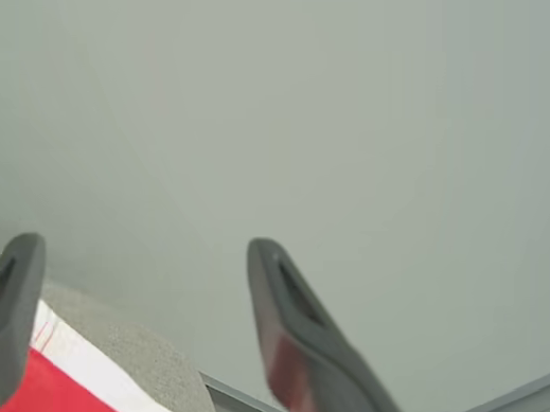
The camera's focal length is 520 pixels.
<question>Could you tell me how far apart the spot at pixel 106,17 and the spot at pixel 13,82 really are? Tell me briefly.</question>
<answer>They're about 112 millimeters apart.</answer>
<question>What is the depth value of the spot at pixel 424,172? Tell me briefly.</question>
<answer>The spot at pixel 424,172 sits about 600 millimeters away.</answer>
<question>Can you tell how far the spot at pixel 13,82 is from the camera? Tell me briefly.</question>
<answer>Maybe 458 millimeters.</answer>
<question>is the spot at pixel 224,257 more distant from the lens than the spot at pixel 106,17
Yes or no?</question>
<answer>yes</answer>
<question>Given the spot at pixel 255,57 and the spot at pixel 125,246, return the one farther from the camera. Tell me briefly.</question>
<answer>the spot at pixel 125,246</answer>
